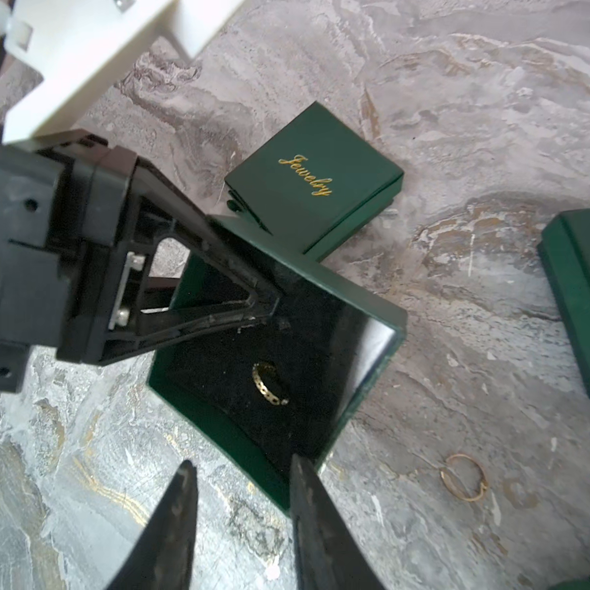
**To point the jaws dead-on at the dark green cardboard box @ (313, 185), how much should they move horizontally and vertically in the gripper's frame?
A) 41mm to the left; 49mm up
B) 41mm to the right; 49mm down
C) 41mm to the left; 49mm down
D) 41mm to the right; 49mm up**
D

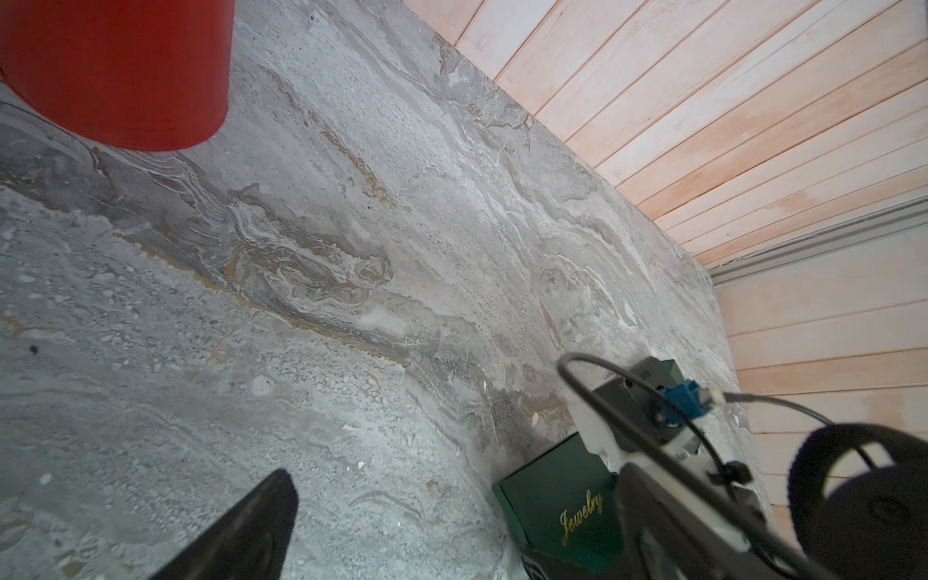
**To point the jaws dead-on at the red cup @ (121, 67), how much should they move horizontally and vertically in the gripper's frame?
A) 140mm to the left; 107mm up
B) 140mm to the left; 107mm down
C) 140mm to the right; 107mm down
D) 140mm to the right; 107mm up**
A

